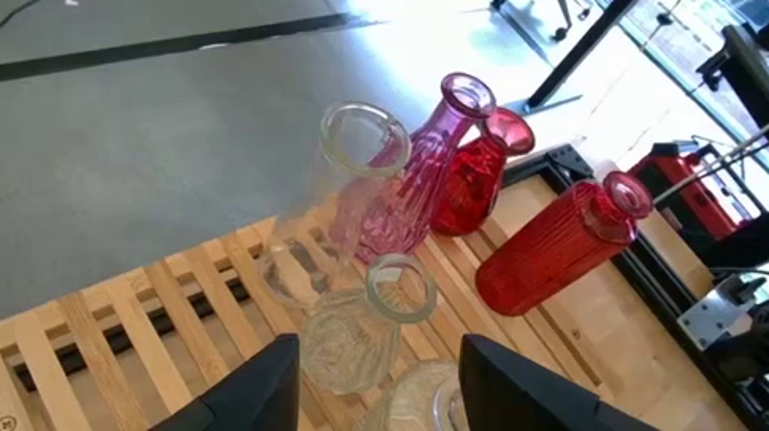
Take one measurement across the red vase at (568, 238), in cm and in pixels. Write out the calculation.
True size ≈ 13.9 cm
Edge pixels: (485, 301), (641, 184)
Size in the image = √((641 - 485)² + (301 - 184)²) = 195 px
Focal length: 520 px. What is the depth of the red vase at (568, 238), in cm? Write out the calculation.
Depth = focal length · true size / size in the image = 520 · 13.9 / 195 = 37.1 cm
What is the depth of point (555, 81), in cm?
229.1
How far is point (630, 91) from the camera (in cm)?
264.3
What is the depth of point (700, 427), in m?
0.647
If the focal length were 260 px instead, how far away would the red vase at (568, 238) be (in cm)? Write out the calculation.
Depth = focal length · true size / size in the image = 260 · 13.9 / 195 = 18.5 cm
